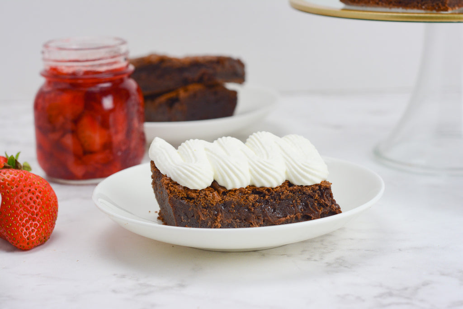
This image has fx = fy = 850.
Query: Between the piped cream swirl at (x=240, y=162) and the stacked brownie piece at (x=187, y=86), what's closest to the camera? Format: JSON
Result: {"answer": "piped cream swirl"}
Query: How far away does the chocolate brownie at (x=241, y=204) sit from the point where this was shot (cm)? Format: JSON
Result: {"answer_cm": 45.3}
Query: How long does the chocolate brownie at (x=241, y=204) measure from end to end (cm)? Format: JSON
Result: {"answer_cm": 9.7}
